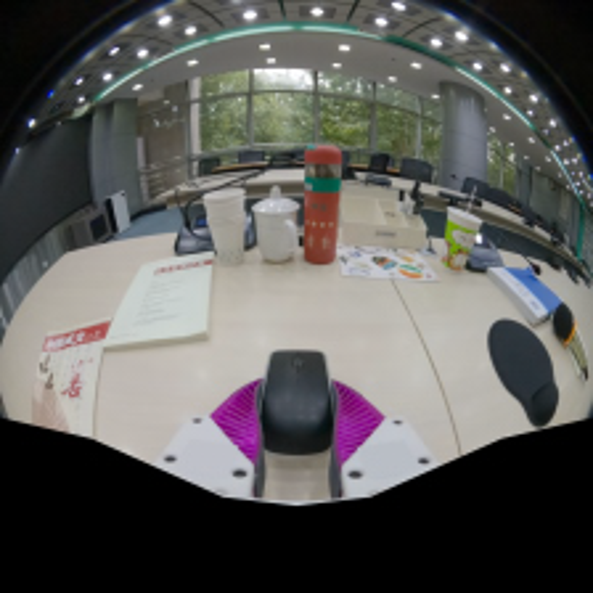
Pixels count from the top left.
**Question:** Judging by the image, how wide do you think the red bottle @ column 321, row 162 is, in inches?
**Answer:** ~2.2 inches

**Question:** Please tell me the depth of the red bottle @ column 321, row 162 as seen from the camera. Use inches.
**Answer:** ~13.5 inches

